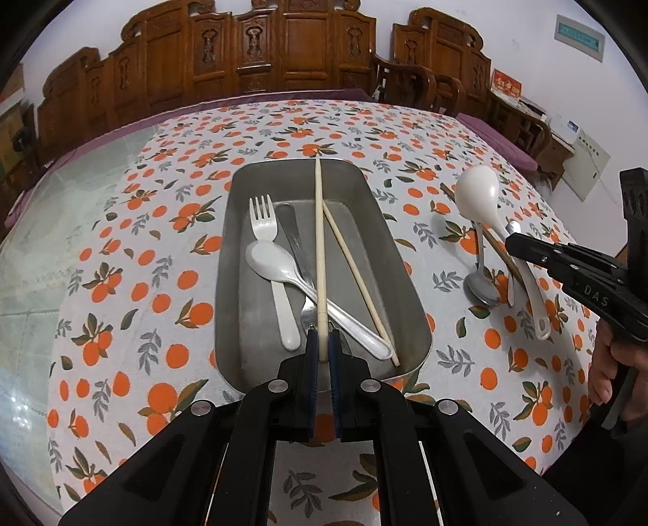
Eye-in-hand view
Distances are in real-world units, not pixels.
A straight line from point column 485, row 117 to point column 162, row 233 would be 176.2 centimetres long.
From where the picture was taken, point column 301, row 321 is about 18.8 centimetres away.
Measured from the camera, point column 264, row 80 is 88.9 centimetres away.
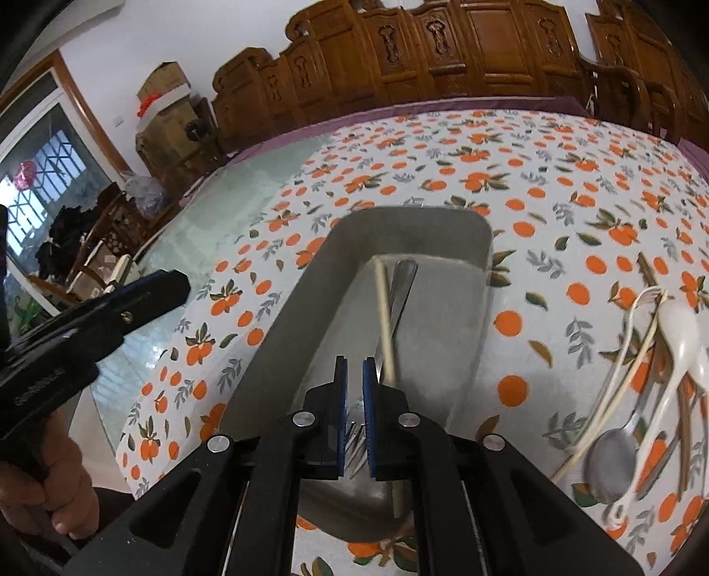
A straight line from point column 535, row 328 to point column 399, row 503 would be 14.4 centimetres long.
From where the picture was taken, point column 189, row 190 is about 131.8 centimetres away.
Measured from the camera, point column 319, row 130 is 106.1 centimetres away.
